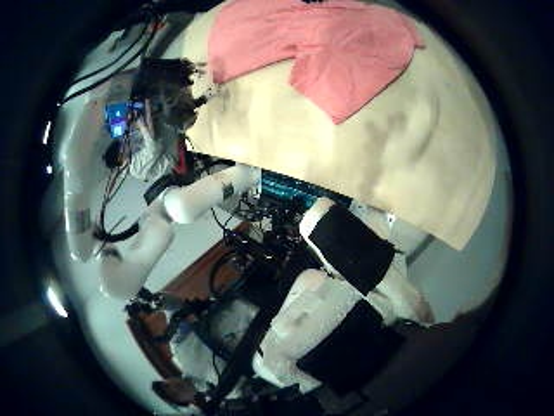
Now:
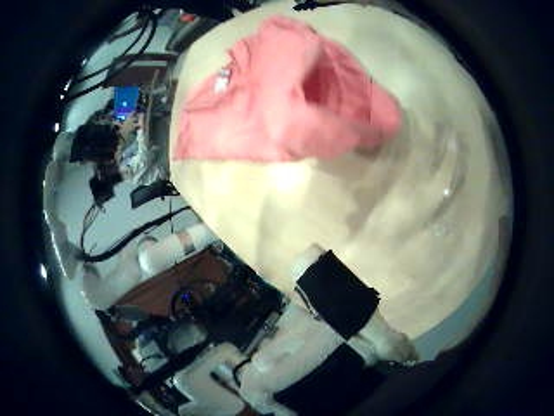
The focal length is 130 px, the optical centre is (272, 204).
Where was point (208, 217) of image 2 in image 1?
[245, 151]
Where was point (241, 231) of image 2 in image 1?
[291, 137]
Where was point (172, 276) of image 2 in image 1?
[204, 266]
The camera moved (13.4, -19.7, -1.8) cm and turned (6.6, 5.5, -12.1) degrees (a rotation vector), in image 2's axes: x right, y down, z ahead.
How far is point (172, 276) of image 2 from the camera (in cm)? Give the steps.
In image 1: (204, 266)
Lens distortion: too large to triangulate
Estimated depth ~ 121.1 cm
